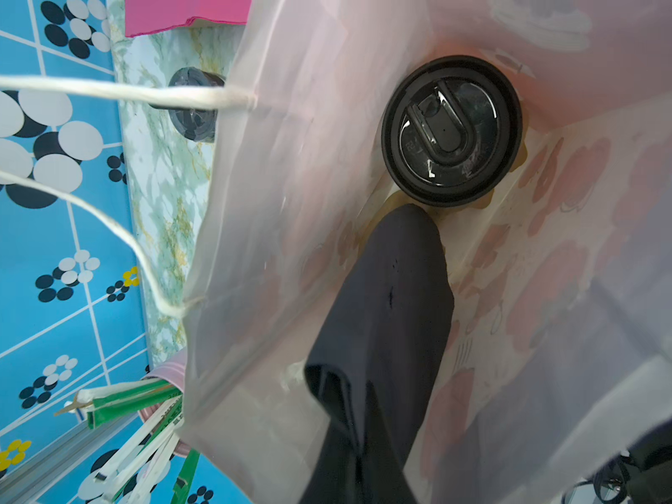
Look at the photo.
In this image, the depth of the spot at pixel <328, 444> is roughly 6.9 cm.
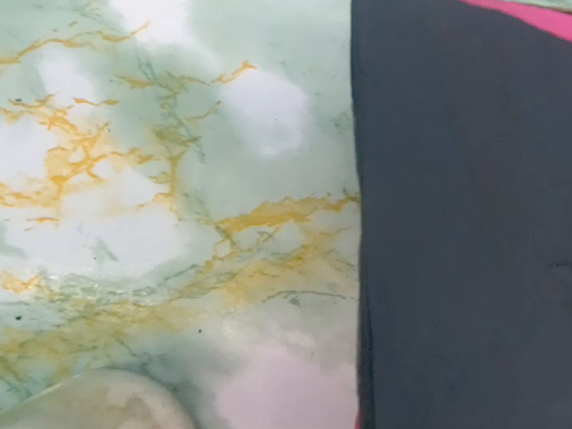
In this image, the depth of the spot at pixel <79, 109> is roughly 19.9 cm.
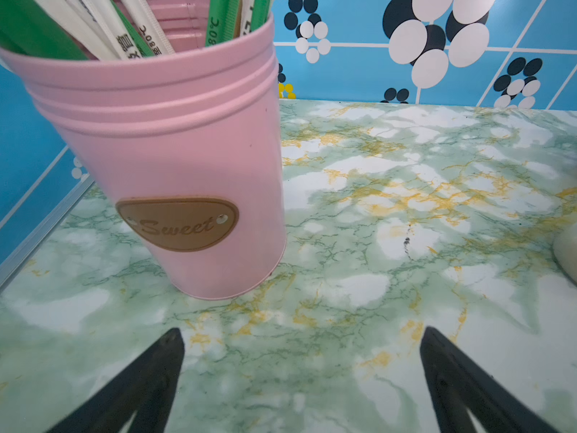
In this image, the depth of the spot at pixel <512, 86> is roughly 37.1 cm.
